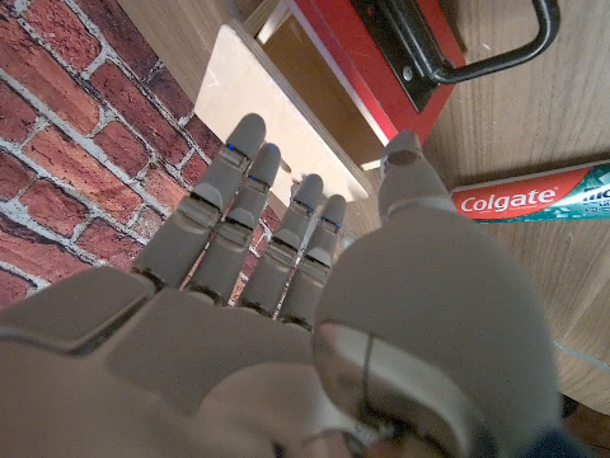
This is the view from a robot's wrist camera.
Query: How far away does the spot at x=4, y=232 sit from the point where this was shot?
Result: ~39.9 centimeters
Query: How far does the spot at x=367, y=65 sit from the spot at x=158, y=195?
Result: ~50.7 centimeters
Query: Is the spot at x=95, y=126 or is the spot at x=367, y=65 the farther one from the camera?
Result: the spot at x=95, y=126
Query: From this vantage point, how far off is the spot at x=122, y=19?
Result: ~45.0 centimeters
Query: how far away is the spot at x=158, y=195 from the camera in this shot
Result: ~55.0 centimeters
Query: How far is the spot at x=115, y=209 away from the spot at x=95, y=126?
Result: ~13.2 centimeters
